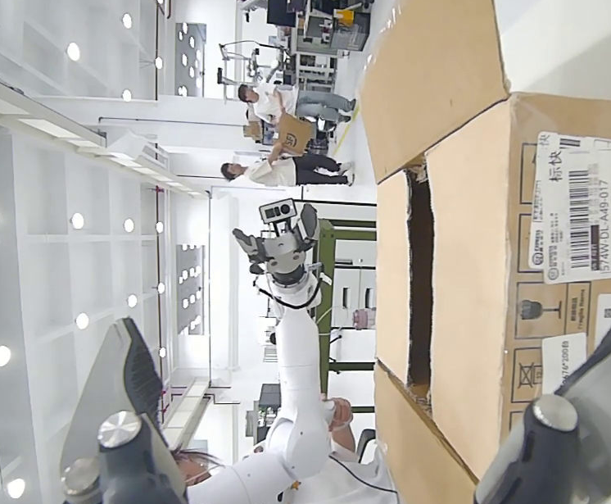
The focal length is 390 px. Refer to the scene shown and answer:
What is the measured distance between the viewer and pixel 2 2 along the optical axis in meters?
4.72

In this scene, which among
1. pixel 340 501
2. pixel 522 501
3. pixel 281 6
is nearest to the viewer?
pixel 522 501

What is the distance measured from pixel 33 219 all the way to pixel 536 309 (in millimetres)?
6640

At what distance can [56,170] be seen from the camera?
19.892 feet

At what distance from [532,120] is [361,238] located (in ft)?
3.39

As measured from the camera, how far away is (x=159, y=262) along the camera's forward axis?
807.9 cm

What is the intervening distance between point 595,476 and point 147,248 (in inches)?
332.85

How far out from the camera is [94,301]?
6482 mm

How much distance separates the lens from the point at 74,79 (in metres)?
6.04

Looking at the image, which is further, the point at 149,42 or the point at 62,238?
the point at 149,42

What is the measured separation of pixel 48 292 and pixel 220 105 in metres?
3.64

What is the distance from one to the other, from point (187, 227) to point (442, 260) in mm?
8107

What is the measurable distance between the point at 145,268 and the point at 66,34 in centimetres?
385.7

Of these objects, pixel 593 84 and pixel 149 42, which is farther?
pixel 149 42

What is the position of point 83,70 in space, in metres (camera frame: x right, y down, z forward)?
(-3.227, -2.628, 6.191)

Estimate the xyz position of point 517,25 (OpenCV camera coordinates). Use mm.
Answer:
(253, -276, 462)

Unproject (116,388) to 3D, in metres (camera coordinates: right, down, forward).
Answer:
(-0.046, 0.033, 0.096)

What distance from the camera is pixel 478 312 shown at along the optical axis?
0.23 metres

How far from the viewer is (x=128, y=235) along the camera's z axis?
7.48 meters

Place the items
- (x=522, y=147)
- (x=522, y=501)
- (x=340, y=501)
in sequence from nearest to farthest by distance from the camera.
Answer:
(x=522, y=501) → (x=522, y=147) → (x=340, y=501)

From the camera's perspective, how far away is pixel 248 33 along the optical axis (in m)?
6.67

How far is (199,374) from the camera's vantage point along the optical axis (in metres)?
7.57

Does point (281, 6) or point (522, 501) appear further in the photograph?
point (281, 6)
